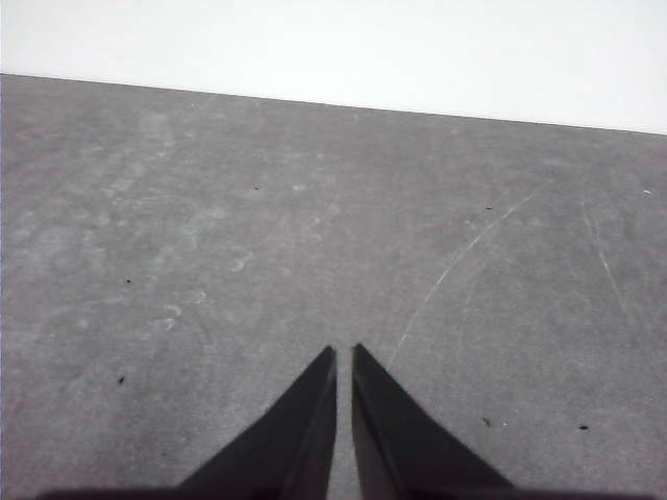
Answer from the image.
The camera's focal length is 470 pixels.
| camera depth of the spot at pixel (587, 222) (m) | 0.45 |
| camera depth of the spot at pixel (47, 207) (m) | 0.39 |
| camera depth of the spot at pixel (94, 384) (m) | 0.25 |
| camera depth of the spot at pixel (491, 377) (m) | 0.28 |
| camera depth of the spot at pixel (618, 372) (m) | 0.29 |
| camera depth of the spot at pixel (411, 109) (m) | 0.68 |
